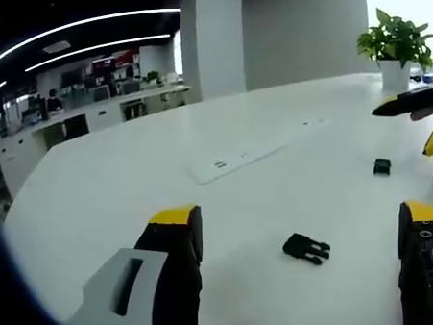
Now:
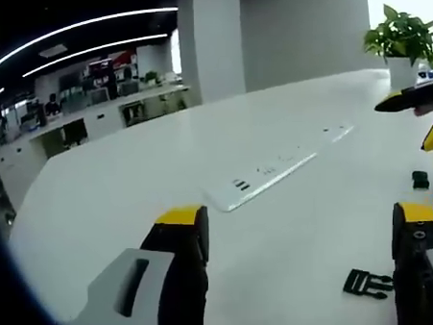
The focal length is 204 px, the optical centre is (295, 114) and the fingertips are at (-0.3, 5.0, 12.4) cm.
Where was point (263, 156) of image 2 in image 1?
[258, 149]
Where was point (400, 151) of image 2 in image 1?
[395, 148]
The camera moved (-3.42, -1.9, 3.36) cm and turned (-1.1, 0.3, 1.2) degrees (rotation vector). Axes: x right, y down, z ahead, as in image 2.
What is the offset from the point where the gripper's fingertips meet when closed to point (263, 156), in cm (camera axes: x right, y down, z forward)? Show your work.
In image 1: (258, 149)
Lens distortion: too large to triangulate
Depth ≈ 31.0 cm
Right of the camera ≈ -5.0 cm
Down from the camera ≈ 6.5 cm
Offset = (right, down, depth) − fingertips = (-5.0, 6.5, 31.0) − (-0.3, 5.0, 12.4) = (-4.7, 1.5, 18.6) cm
Between the fingers? no
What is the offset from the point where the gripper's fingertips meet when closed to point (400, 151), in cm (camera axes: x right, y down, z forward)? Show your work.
In image 1: (395, 148)
Lens distortion: too large to triangulate
Depth ≈ 28.0 cm
Right of the camera ≈ 16.1 cm
Down from the camera ≈ 5.7 cm
Offset = (right, down, depth) − fingertips = (16.1, 5.7, 28.0) − (-0.3, 5.0, 12.4) = (16.4, 0.7, 15.6) cm
Between the fingers? no
